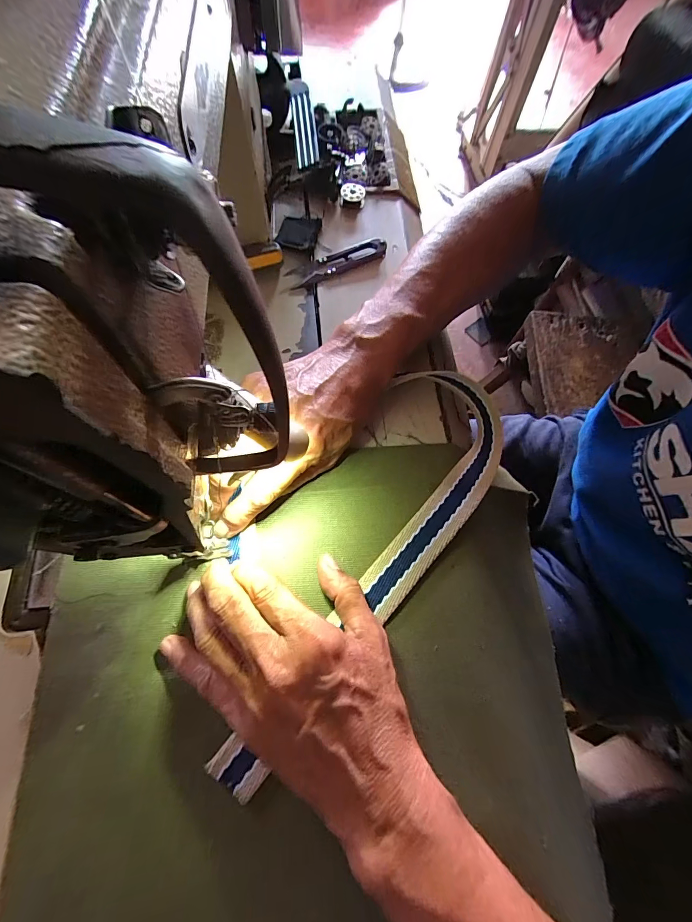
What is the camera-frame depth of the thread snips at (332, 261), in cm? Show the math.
Opposite edges: (292, 285), (386, 247)
Physical span across the view ≈ 9.6 cm
Span in the image = √((386 - 292)² + (285 - 247)²) = 101 px
Focal length ≈ 370 px
Distance from the camera = focal length × physical span / span in the image = 370 × 9.6 / 101 = 35.2 cm
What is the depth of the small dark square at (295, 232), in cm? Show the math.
Opposite edges: (277, 232), (320, 232)
Physical span across the view ≈ 4.2 cm
Span in the image = 320 - 277 = 43 px
Distance from the camera = focal length × physical span / span in the image = 370 × 4.2 / 43 = 36.1 cm
